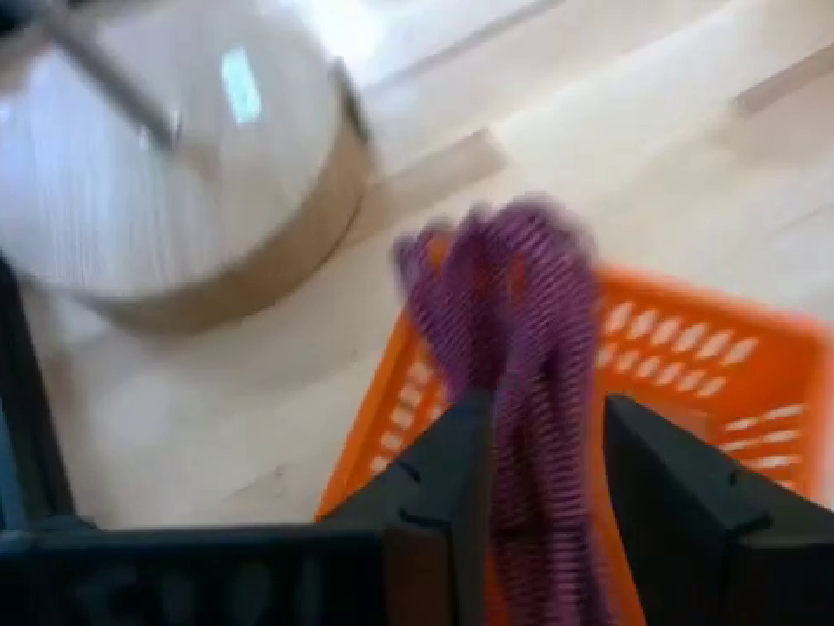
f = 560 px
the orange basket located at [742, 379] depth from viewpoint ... 18.5 centimeters
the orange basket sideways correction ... right 6.9 centimeters
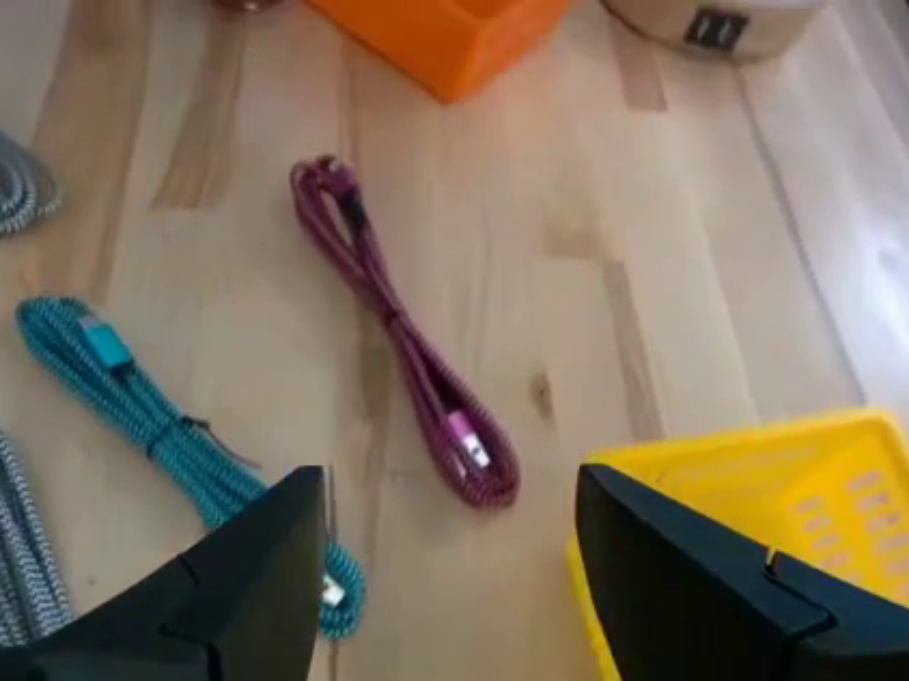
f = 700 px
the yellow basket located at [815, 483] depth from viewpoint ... 24.9 centimeters
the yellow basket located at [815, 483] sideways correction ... right 13.7 centimeters
